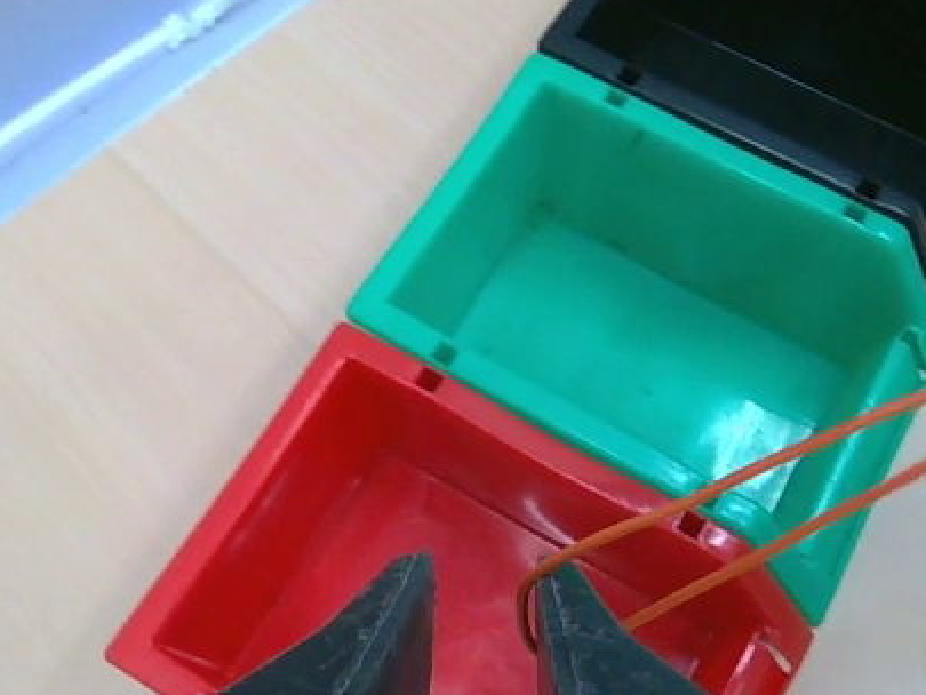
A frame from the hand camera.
In the left-right direction, how far is the black bin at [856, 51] from the fingers?
1: 15 centimetres right 2: 15 centimetres left
1: 15 centimetres right
What's the along-axis gap between the gripper tips and the black bin?
1: 14 centimetres 2: 20 centimetres 3: 29 centimetres
3: 29 centimetres
